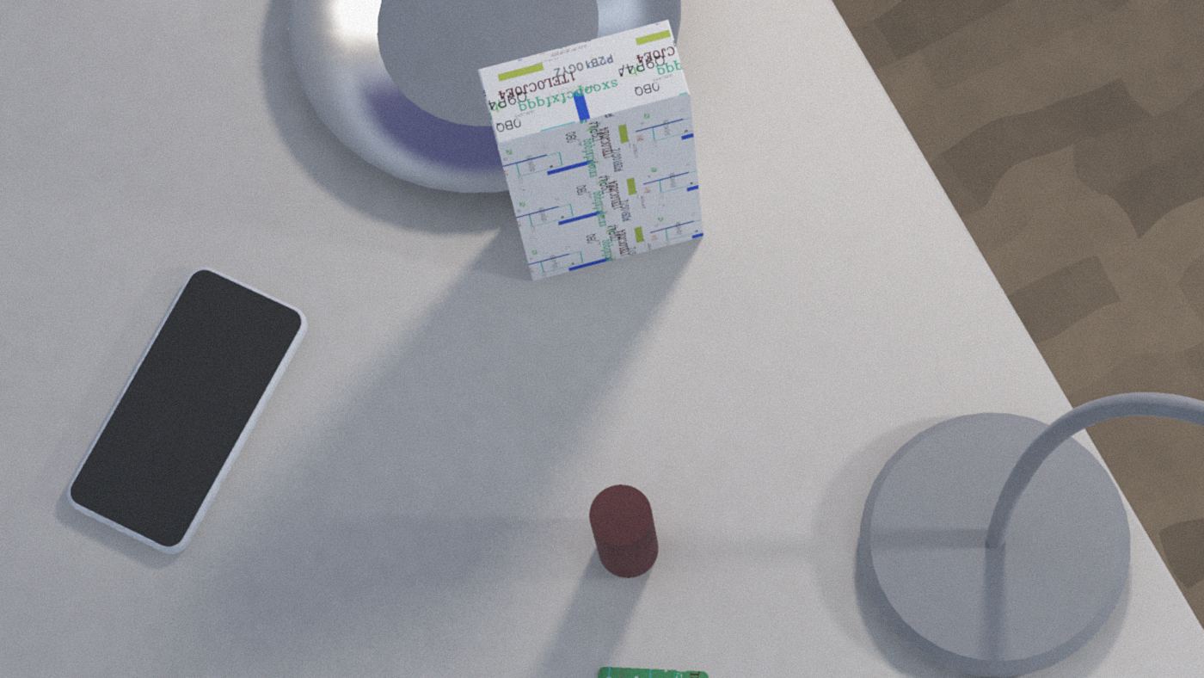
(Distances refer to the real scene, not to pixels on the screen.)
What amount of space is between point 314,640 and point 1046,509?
36.4 cm

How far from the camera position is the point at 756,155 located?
151.6 cm

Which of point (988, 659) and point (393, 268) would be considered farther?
point (393, 268)

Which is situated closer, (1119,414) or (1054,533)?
(1119,414)

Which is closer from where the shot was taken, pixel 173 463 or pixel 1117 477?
pixel 173 463

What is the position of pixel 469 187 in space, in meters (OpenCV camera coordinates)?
(-0.068, -0.077, 1.498)

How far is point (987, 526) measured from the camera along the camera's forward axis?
4.678ft

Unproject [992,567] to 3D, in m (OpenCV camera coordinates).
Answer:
(0.188, 0.110, 1.419)

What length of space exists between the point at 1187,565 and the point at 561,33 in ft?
2.854

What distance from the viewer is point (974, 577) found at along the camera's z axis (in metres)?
1.418

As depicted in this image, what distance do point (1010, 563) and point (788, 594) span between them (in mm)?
109

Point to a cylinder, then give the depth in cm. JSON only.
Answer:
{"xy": [623, 531], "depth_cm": 139.2}

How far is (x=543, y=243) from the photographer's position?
1.457m

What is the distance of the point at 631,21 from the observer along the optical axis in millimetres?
1533

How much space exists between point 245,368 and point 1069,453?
0.414m

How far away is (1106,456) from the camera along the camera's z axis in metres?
2.234

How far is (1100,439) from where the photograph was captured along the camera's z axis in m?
2.239

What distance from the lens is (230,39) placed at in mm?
1558

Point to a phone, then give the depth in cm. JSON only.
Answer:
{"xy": [187, 410], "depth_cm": 148.3}
